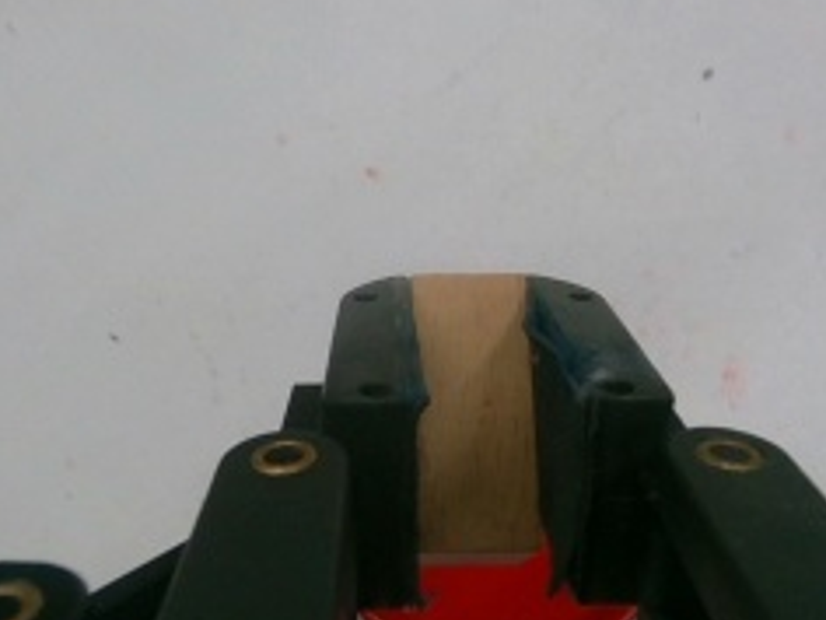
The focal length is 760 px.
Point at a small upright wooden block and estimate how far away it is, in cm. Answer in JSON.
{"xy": [477, 422], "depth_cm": 10.3}
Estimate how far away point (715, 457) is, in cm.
7.9
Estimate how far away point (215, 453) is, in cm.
18.9
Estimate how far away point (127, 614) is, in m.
0.070
